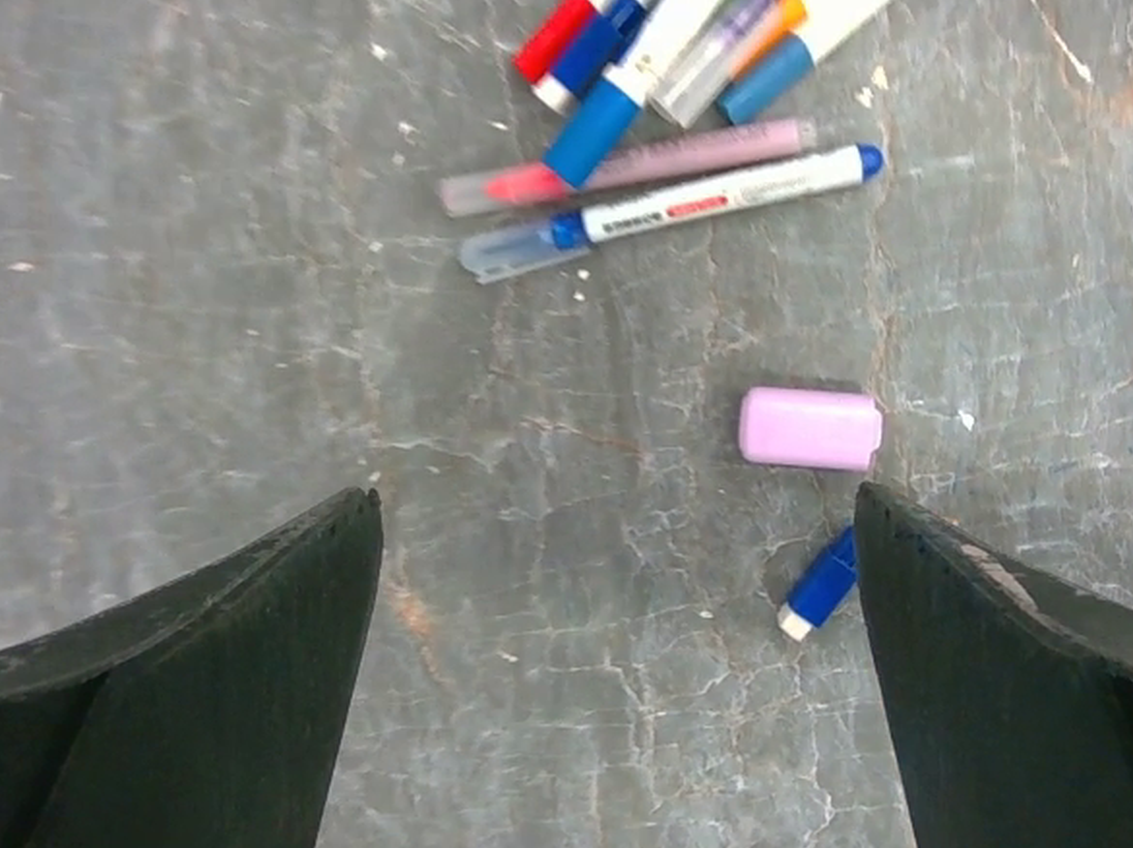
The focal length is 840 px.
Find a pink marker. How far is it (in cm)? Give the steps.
Location: (512, 186)
Endpoints: (443, 200), (815, 133)
Apparent size = √((815 − 443)² + (200 − 133)²) = 378 px
True size ≈ 11.9 cm
Depth = focal length × true size / apparent size = 840 × 11.9 / 378 = 26.4 cm
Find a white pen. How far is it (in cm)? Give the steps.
Location: (523, 248)
Endpoints: (463, 264), (882, 152)
Apparent size = √((882 − 463)² + (264 − 152)²) = 434 px
True size ≈ 13.6 cm
Depth = focal length × true size / apparent size = 840 × 13.6 / 434 = 26.3 cm
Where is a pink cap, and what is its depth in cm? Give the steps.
Location: (802, 426)
Endpoints: (741, 423), (880, 434)
Apparent size = √((880 − 741)² + (434 − 423)²) = 139 px
True size ≈ 4.2 cm
Depth = focal length × true size / apparent size = 840 × 4.2 / 139 = 25.4 cm
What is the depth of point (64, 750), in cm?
6.5
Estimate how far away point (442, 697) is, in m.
0.30
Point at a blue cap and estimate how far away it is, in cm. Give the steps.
Location: (752, 93)
Endpoints: (727, 116), (804, 48)
Apparent size = √((804 − 727)² + (116 − 48)²) = 103 px
True size ≈ 3.0 cm
Depth = focal length × true size / apparent size = 840 × 3.0 / 103 = 24.5 cm
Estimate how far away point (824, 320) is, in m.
0.27
